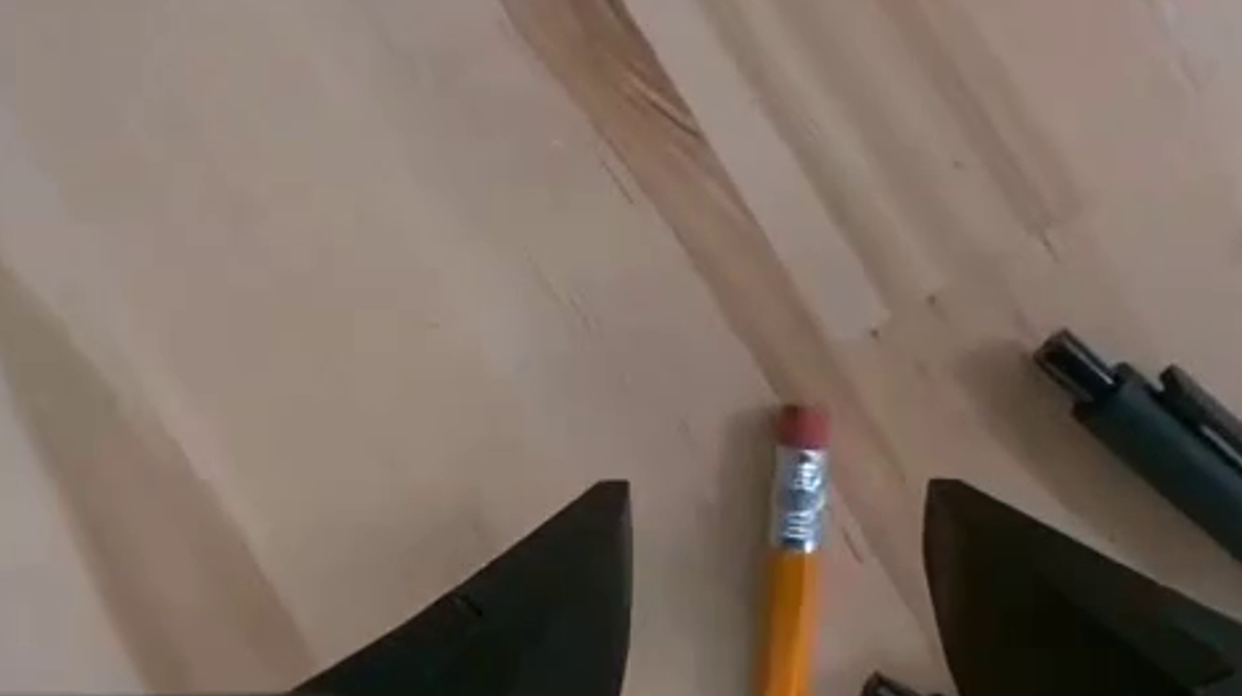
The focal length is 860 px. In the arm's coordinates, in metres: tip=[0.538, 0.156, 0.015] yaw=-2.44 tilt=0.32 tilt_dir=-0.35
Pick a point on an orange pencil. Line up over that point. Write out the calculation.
Orange pencil: at (779, 654)
Going straight down, the gripper lands at: (798, 494)
Gap right in the image ≈ -0.002 m
Gap up in the image ≈ -0.023 m
Image right, in the arm's axes = (cos(yaw), sin(yaw)) = (cos(-2.44), sin(-2.44)) = (-0.764, -0.645)
Image up, in the arm's axes = (-sin(yaw), cos(yaw)) = (0.645, -0.764)
Move = gap right · image right + gap up · image up = -0.002 · (-0.764, -0.645) + (-0.023) · (0.645, -0.764) = (-0.013, 0.019) m
Goal = tip + move = (0.538, 0.156) + (-0.013, 0.019) = (0.525, 0.175) m
Distance to move = √((-0.013)² + 0.019²) = 0.023 m
Lined up before the move (within 0.02 m)? 0.023 ≥ 0.02, so no
